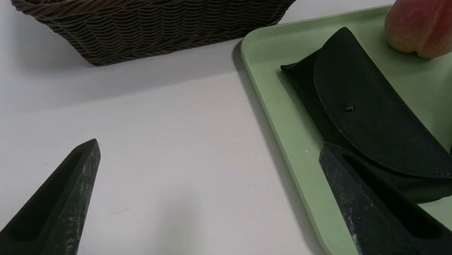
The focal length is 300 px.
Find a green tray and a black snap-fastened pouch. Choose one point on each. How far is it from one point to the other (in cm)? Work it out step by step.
Green tray: at (428, 81), depth ≈ 30.0 cm
Black snap-fastened pouch: at (365, 121), depth ≈ 24.3 cm
Offset in the image plane ≈ 11.2 cm
Depth offset = 30.0 - 24.3 = 5.7 cm
Total distance = √(offset in the image plane² + depth offset²) = √(11.2² + 5.7²) = 12.6 cm
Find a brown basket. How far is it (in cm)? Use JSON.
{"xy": [121, 26], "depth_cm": 27.9}
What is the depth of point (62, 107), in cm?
31.0
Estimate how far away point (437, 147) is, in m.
0.221
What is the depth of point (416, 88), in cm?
29.7
